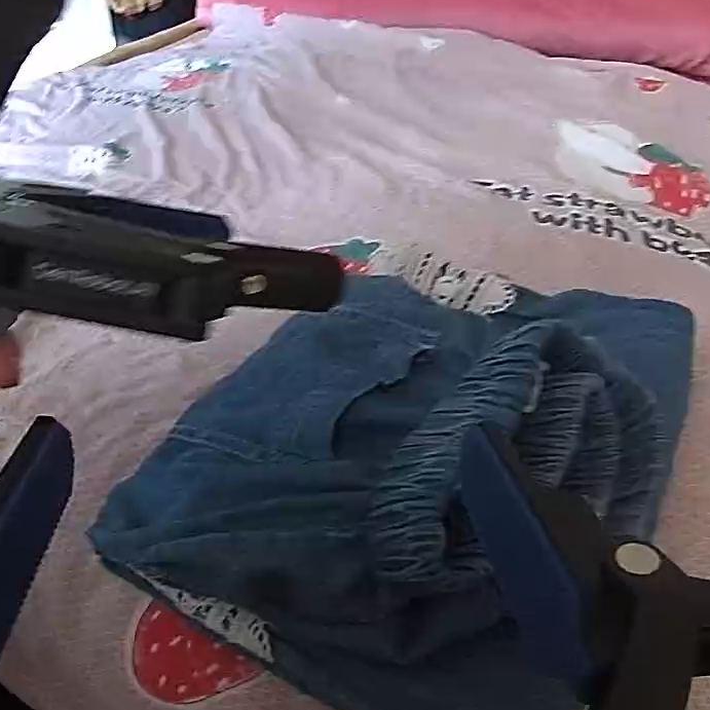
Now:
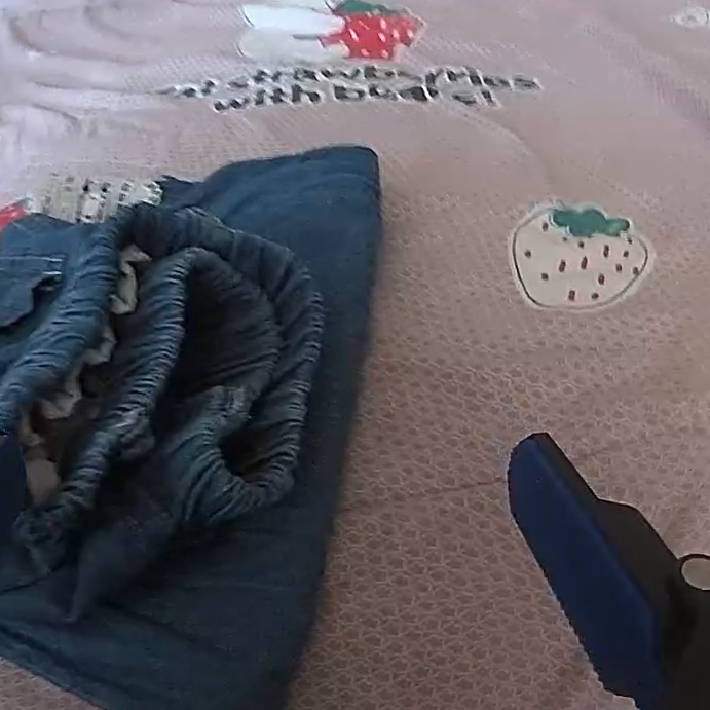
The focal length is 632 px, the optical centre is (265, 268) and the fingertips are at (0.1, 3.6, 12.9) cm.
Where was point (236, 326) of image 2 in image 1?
[590, 444]
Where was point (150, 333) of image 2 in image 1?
[547, 437]
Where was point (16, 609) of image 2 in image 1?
[348, 642]
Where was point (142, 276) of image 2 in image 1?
[545, 385]
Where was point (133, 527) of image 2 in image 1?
[501, 593]
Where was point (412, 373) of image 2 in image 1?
[694, 518]
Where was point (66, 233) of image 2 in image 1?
[437, 311]
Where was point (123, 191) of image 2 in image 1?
[479, 284]
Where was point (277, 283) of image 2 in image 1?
[634, 419]
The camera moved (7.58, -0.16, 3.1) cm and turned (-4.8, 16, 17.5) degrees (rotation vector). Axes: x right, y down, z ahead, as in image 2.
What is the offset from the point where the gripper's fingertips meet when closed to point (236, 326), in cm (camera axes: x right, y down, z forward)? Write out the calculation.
Match in image 1: (590, 444)
Lens distortion: too large to triangulate
Depth by eye ≈ 17.6 cm
Right of the camera = (x − centre x) × depth / focal length = (236 − 265) × 17.6 / 632 = -0.8 cm
Down from the camera = (y − centre y) × depth / focal length = (326 − 268) × 17.6 / 632 = 1.6 cm
From the fingertips = (right, down, depth) − fingertips = (-0.8, 1.6, 17.6) − (0.1, 3.6, 12.9) = (-0.9, -2.0, 4.7) cm
Between the fingers? no
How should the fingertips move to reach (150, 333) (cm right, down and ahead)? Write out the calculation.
Match in image 1: (547, 437)
Lens distortion: too large to triangulate
Depth by eye ≈ 16.2 cm
Right of the camera = (x − centre x) × depth / focal length = (150 − 265) × 16.2 / 632 = -2.9 cm
Down from the camera = (y − centre y) × depth / focal length = (333 − 268) × 16.2 / 632 = 1.7 cm
From the fingertips = (right, down, depth) − fingertips = (-2.9, 1.7, 16.2) − (0.1, 3.6, 12.9) = (-3.0, -1.9, 3.3) cm
Between the fingers? no
